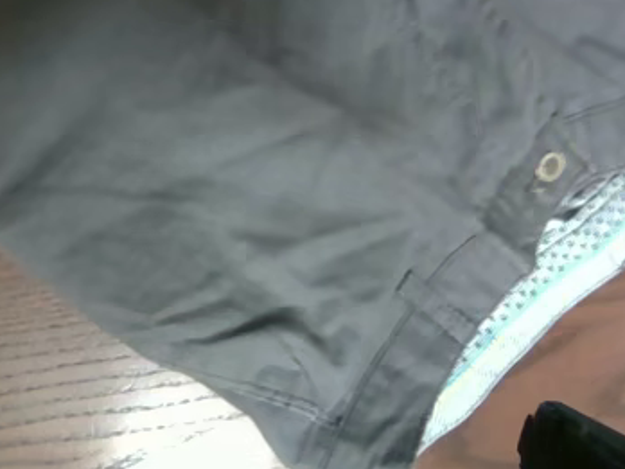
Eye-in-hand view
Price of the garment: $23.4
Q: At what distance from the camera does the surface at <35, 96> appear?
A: Roughly 0.207 m
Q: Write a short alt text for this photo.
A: A wrinkled grey garment lies on a brown wood-grain surface, with a patterned white and teal lining showing at its edge.
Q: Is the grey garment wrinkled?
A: Yes, it is wrinkled.
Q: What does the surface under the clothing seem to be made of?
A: It seems to be wood, or something with a wood-grain finish.
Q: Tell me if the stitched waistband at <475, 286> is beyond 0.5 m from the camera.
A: Nope
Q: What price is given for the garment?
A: $23.4
